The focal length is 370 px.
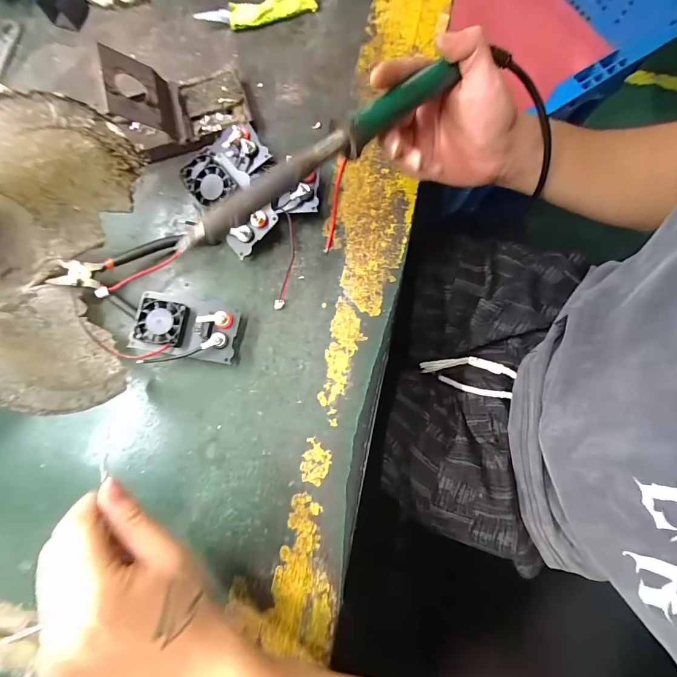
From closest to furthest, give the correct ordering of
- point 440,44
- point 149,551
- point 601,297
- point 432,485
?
point 149,551
point 440,44
point 601,297
point 432,485

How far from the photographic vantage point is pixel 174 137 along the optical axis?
14.33 inches

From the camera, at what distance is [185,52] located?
41.9 cm

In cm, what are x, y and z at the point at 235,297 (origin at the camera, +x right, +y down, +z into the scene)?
(-10.2, -4.1, 36.7)

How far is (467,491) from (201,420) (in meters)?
0.29

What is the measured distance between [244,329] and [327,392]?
10.2cm

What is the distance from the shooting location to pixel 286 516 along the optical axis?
1.078 ft

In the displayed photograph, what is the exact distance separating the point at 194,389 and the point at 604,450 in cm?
34.6

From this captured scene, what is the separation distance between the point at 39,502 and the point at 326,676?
284 mm

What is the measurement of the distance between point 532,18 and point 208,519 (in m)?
1.00

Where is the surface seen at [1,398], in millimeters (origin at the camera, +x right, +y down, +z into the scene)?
(-208, 37, 227)

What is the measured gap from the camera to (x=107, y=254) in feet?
1.24

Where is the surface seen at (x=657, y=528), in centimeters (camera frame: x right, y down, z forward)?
(19.3, 11.5, 22.2)

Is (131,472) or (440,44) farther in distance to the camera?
(131,472)

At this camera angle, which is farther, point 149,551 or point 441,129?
point 441,129

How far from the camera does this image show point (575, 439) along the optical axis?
30.4cm

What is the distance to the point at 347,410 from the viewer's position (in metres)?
0.34

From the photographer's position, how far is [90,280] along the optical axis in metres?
0.34

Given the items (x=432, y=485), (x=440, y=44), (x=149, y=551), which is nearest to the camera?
(x=149, y=551)

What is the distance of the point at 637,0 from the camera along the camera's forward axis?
61.0 centimetres

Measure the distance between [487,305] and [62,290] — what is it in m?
0.45

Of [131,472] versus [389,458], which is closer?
[131,472]

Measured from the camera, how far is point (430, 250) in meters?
0.49
